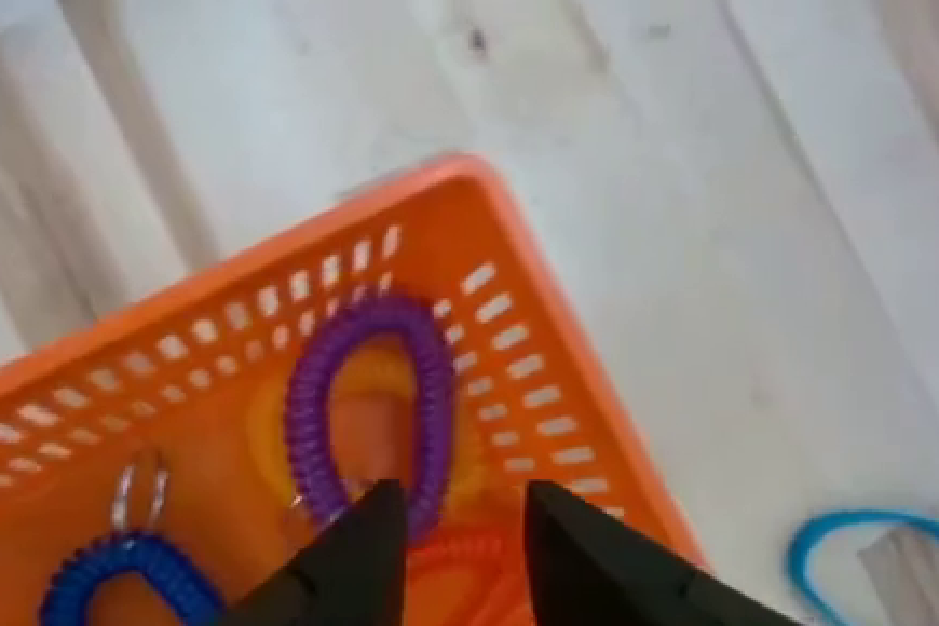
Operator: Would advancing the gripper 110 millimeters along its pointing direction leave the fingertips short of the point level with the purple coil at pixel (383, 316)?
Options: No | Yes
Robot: No
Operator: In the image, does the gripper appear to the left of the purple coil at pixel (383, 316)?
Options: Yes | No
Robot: No
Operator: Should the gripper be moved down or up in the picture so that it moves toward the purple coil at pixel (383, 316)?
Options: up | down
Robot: up
